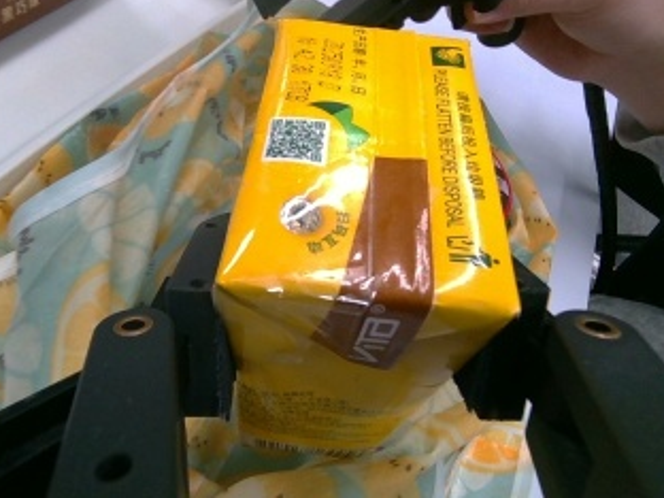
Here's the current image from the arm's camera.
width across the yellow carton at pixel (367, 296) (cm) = 4.3
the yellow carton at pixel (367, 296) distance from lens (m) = 0.065
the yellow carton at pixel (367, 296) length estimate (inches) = 3.9
